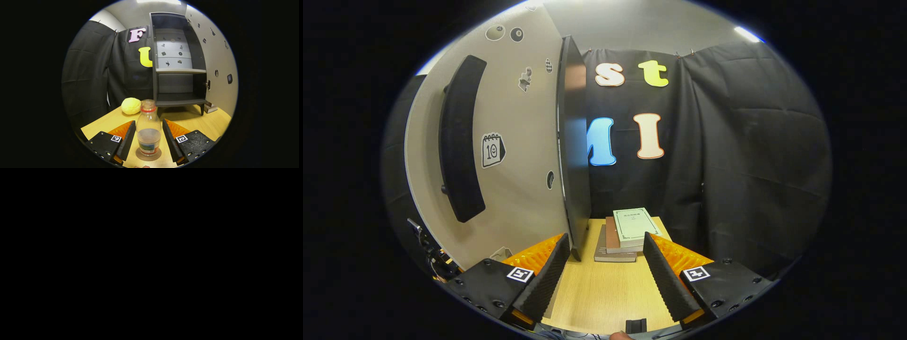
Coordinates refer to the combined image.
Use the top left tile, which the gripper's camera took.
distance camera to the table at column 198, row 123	32.8 centimetres
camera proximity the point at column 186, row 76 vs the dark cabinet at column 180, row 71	the dark cabinet at column 180, row 71
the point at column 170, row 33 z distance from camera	61.8 centimetres
